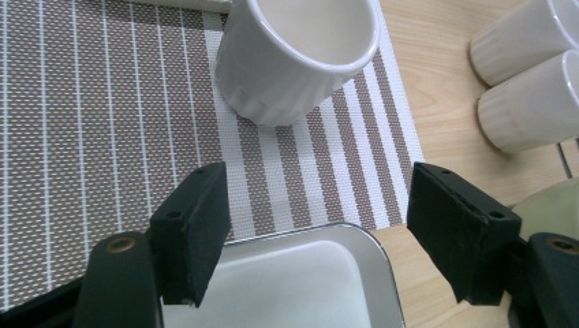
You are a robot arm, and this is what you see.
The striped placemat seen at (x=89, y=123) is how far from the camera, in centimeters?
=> Around 13.8 centimeters.
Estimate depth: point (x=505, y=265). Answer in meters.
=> Around 0.069 meters.
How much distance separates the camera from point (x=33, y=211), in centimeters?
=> Around 12.2 centimeters.
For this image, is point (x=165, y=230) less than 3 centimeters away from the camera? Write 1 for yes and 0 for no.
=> 0
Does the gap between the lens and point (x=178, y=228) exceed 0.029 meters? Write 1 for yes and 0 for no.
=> 1
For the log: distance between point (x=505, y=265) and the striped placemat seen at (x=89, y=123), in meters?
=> Around 0.166 meters.
